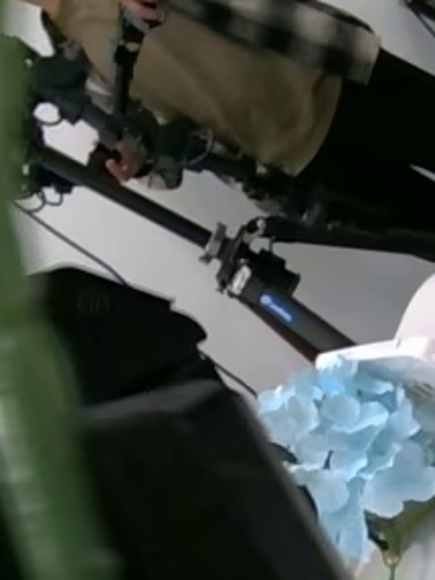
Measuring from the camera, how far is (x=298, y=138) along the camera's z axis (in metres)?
1.565

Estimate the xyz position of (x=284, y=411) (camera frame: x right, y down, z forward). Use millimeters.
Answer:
(50, 91, 591)

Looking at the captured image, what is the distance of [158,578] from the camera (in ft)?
0.271

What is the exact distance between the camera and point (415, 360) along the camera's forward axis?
0.521m

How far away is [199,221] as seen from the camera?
89.14 inches

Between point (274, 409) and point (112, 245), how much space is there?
1.675 meters

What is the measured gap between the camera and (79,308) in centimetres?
11.2

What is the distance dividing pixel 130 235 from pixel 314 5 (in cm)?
92.9

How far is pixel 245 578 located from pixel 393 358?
48.0 cm

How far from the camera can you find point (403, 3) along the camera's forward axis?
239.0 centimetres

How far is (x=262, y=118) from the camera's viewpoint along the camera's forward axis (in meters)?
1.548

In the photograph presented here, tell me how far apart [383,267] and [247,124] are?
92.6 centimetres

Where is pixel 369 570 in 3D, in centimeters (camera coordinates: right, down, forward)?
(13.7, 25.3, 68.5)

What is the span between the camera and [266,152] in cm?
157.6

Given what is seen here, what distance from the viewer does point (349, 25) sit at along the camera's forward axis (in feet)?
4.827

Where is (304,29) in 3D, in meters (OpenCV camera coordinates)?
(0.154, -0.448, 1.464)

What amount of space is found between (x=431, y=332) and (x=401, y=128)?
0.835m
